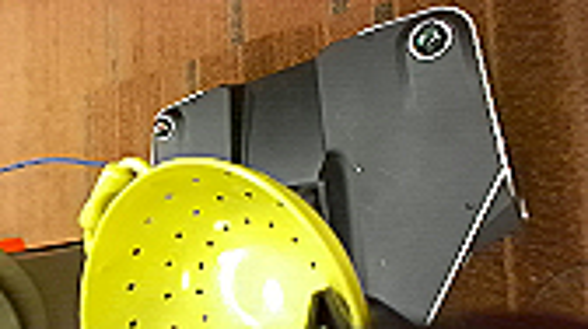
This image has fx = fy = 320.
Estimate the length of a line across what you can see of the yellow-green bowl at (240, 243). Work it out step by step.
Actual size ~ 10.4 cm
Opposite edges: (85, 243), (337, 243)
Size in the image = 337 - 85 = 252 px
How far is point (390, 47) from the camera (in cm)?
44.9
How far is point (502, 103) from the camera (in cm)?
62.0
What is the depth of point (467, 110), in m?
0.397
